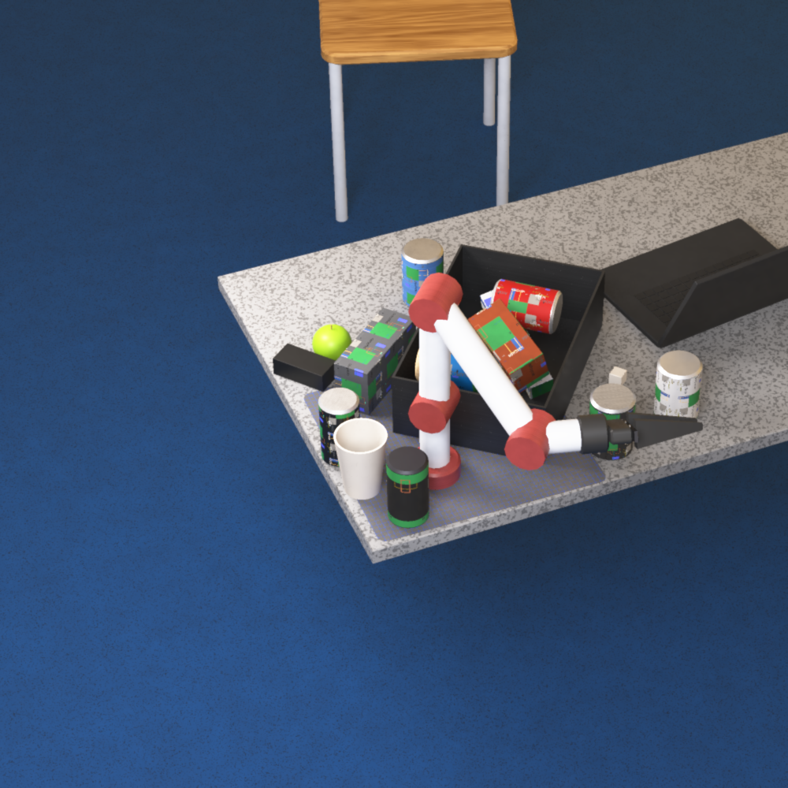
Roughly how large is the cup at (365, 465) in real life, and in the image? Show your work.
Real size ≈ 12.8 cm
Endpoints: (356, 418), (372, 496)
Size in pixels = √((372 − 356)² + (496 − 418)²) = 80 px
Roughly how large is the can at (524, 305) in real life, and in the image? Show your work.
Real size ≈ 11.9 cm
Endpoints: (491, 299), (560, 313)
Size in pixels = √((560 − 491)² + (313 − 299)²) = 70 px
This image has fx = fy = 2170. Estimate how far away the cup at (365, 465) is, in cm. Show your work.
Distance = focal length × real size ÷ size in pixels = 2170 × 12.8 ÷ 80 = 347.2 cm
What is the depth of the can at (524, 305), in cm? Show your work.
Distance = focal length × real size ÷ size in pixels = 2170 × 11.9 ÷ 70 = 368.9 cm
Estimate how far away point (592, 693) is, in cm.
397.5
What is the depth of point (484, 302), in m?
3.714
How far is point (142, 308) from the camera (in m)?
4.876
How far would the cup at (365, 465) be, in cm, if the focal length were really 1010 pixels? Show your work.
Distance = focal length × real size ÷ size in pixels = 1010 × 12.8 ÷ 80 = 161.6 cm
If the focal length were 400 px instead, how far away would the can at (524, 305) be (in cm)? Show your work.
Distance = focal length × real size ÷ size in pixels = 400 × 11.9 ÷ 70 = 68.0 cm
